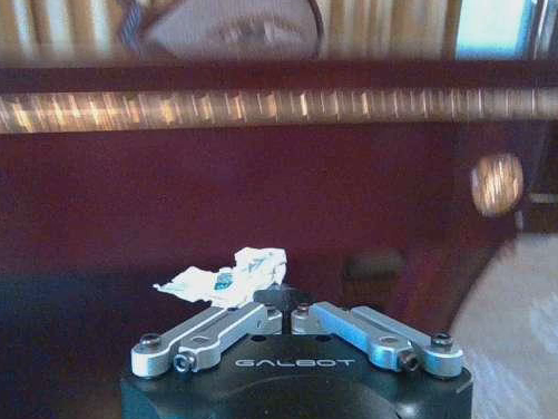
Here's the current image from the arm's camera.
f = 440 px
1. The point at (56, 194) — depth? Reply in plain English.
The scene depth at the point at (56, 194) is 28.9cm.
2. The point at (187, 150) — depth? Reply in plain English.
The scene depth at the point at (187, 150) is 29.2cm.
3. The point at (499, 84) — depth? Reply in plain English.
The scene depth at the point at (499, 84) is 31.5cm.
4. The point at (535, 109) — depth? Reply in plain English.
The scene depth at the point at (535, 109) is 32.9cm.
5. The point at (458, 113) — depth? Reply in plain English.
The scene depth at the point at (458, 113) is 31.9cm.
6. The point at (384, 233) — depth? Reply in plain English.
The scene depth at the point at (384, 233) is 35.4cm.
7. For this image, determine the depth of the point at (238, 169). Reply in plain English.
The point at (238, 169) appears at a camera distance of 30.5cm.
